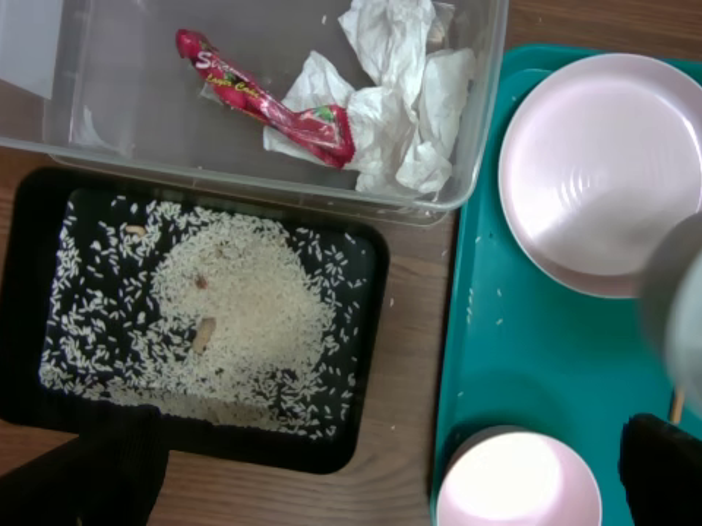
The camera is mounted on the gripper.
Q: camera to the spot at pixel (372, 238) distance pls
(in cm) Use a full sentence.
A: The distance between the lens and the spot at pixel (372, 238) is 37.9 centimeters.
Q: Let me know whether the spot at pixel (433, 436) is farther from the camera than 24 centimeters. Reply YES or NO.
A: YES
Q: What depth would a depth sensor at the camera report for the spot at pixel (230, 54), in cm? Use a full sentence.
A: The camera sees the spot at pixel (230, 54) at a depth of 38.0 centimeters.
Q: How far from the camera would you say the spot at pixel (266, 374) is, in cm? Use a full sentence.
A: Along the camera's viewing axis, the spot at pixel (266, 374) is 38.5 centimeters out.
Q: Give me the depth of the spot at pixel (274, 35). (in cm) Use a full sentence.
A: The spot at pixel (274, 35) sits 37.7 centimeters from the camera.
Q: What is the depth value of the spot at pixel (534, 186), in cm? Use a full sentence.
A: Relative to the camera, the spot at pixel (534, 186) sits at a depth of 36.3 centimeters.
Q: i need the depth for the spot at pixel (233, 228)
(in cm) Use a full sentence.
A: The distance between the camera and the spot at pixel (233, 228) comes out to 38.4 centimeters.
